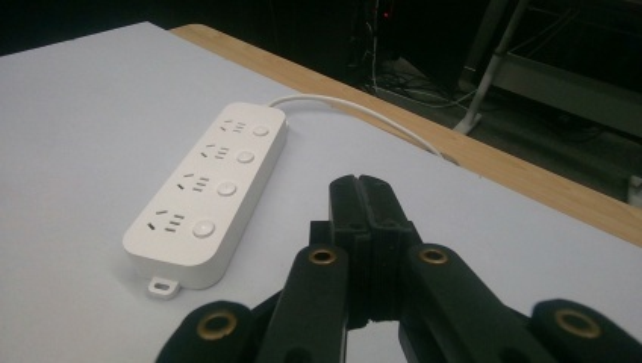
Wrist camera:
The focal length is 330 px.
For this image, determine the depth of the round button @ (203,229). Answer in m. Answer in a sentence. The range from the camera to the round button @ (203,229) is 0.239 m.
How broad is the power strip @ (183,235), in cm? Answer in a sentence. The power strip @ (183,235) is roughly 7.7 cm across.
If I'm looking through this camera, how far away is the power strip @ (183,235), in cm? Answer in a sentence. The power strip @ (183,235) is at a depth of 23.5 cm.
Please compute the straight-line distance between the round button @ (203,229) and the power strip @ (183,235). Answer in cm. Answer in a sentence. The estimated distance from the power strip @ (183,235) to the round button @ (203,229) is 1.4 cm.
